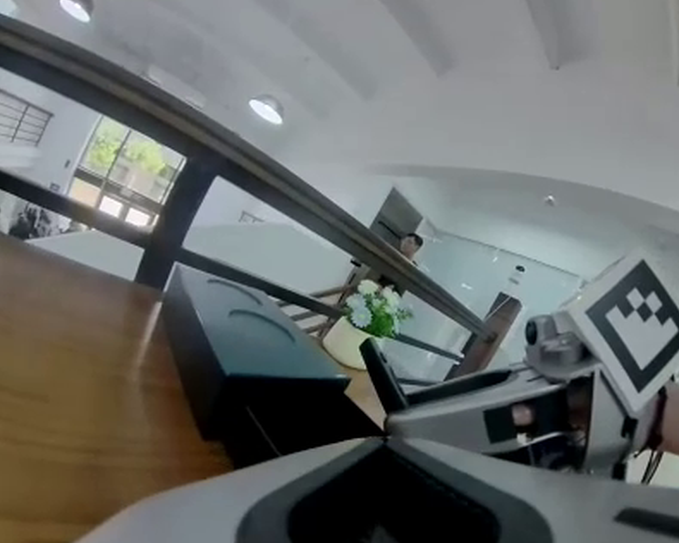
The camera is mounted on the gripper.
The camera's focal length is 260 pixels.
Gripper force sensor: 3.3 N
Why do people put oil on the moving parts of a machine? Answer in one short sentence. Oil reduces friction and wear between the moving parts.
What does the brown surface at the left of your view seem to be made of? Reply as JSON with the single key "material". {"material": "wood"}
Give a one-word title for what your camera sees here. Indoors
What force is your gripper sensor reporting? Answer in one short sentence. My gripper force sensor is reporting 3.3 N.
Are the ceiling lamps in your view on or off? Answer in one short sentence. The ceiling lamps are on.
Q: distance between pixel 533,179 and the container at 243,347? About 210.5cm apart.
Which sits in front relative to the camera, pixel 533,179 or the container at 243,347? Should be the container at 243,347.
